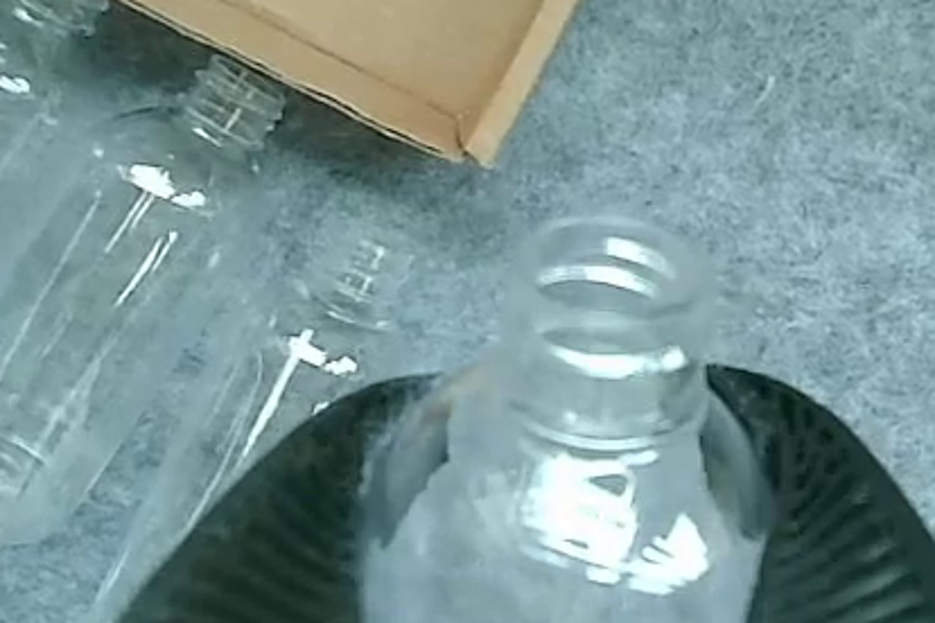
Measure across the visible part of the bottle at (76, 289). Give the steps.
Physical span ≈ 4.3 cm
Endpoints: (20, 250), (174, 356)
Span in pixels = √((174 − 20)² + (356 − 250)²) = 187 px
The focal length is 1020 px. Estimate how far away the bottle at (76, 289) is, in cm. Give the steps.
Depth = focal length × physical span / span in pixels = 1020 × 4.3 / 187 = 23.5 cm
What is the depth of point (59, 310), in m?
0.243
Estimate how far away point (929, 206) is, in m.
0.247
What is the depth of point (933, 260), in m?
0.249
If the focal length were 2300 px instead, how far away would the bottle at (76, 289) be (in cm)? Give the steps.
Depth = focal length × physical span / span in pixels = 2300 × 4.3 / 187 = 52.9 cm
